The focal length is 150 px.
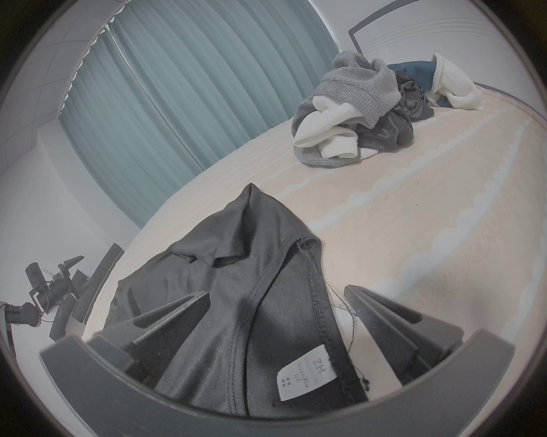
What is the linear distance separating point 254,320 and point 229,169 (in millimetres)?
531

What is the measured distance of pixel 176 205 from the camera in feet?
2.127

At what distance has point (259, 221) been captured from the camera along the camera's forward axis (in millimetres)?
155

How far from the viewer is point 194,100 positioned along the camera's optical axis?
3.339ft

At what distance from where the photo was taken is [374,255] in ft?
0.277

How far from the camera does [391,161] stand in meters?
0.133

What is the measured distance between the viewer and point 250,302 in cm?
10.3

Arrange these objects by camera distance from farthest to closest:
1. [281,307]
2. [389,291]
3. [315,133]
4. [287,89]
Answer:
[287,89] > [315,133] > [281,307] > [389,291]

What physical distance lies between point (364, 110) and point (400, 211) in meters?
0.110

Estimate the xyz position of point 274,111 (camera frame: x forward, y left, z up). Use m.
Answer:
(1.146, -0.012, 0.962)

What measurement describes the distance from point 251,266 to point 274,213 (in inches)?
2.32

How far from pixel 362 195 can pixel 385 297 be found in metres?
0.091

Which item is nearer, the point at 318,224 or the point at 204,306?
the point at 204,306

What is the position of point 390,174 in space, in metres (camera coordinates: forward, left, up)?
(0.123, -0.119, 0.045)

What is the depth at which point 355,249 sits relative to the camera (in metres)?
0.094

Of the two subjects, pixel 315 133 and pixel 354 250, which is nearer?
pixel 354 250

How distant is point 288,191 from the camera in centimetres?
19.3

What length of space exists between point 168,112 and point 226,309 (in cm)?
173.9

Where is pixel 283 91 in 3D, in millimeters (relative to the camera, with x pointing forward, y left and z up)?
(1038, -91, 1108)

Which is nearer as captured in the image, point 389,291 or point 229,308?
point 389,291

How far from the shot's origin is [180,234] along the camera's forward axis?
11.64 inches

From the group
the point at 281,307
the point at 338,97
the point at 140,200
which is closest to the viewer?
the point at 281,307

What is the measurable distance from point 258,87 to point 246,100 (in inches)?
6.26
